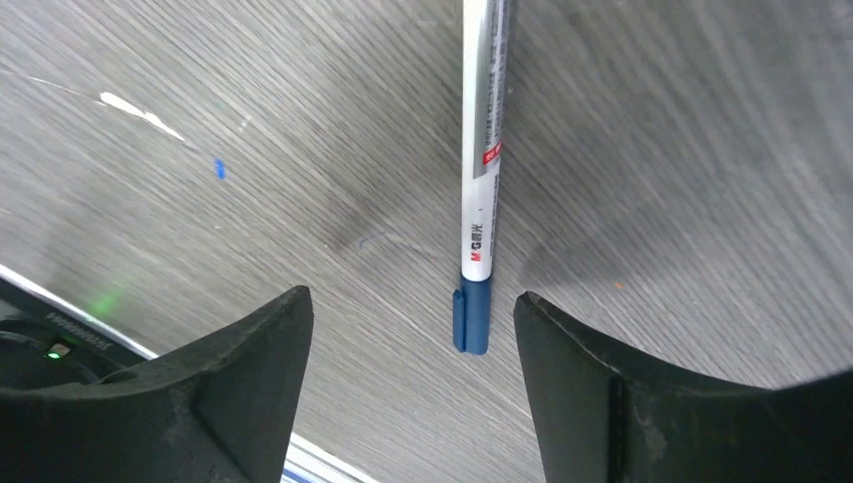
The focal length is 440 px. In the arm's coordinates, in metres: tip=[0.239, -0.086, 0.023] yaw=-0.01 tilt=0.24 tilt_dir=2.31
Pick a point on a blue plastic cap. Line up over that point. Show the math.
Blue plastic cap: at (472, 297)
Spot straight below the gripper: (419, 268)
Gap right in the image ≈ 0.021 m
Gap up in the image ≈ -0.006 m
Image right, in the arm's axes = (cos(yaw), sin(yaw)) = (cos(-0.01), sin(-0.01)) = (1.000, -0.010)
Image up, in the arm's axes = (-sin(yaw), cos(yaw)) = (0.010, 1.000)
Move = gap right × image right + gap up × image up = 0.021 × (1.000, -0.010) + (-0.006) × (0.010, 1.000) = (0.021, -0.006) m
Target = tip + move = (0.239, -0.086) + (0.021, -0.006) = (0.260, -0.092) m
Distance to move = √(0.021² + (-0.006)²) = 0.022 m
Already lined up (within 0.02 m)? 0.022 ≥ 0.02, so no
